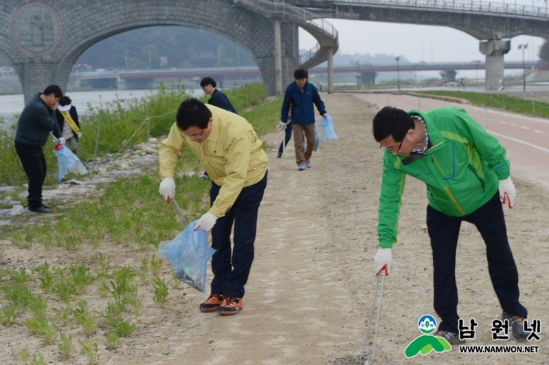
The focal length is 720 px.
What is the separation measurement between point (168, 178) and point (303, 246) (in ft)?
8.73

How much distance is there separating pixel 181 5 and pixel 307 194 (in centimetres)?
4937

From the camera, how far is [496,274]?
4.46 meters

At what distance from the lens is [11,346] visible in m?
5.03

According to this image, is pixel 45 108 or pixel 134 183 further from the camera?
pixel 134 183

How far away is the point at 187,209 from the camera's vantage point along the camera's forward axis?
9.59 meters

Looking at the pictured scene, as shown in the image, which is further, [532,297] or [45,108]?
[45,108]

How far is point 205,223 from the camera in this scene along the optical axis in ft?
16.3

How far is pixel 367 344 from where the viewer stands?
4.78 metres

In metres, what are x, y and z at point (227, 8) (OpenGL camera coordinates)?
(-3.82, 14.02, -57.91)

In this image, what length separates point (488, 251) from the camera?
4.44m

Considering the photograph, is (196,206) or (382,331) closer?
(382,331)

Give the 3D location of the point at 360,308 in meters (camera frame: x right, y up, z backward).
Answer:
(0.66, -0.97, -5.52)

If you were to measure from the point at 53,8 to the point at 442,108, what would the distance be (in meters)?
59.2

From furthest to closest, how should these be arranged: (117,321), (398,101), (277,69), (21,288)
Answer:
(277,69)
(398,101)
(21,288)
(117,321)

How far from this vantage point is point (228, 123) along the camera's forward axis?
5113 mm

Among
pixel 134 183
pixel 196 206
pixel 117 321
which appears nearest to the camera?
pixel 117 321

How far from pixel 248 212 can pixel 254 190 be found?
6.7 inches

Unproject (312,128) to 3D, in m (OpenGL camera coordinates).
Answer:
(0.67, 0.93, -12.52)

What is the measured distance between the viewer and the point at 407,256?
6.94 metres

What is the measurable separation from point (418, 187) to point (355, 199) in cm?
142

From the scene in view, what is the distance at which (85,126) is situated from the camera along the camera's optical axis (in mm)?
18719

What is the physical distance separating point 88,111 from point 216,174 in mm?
17170
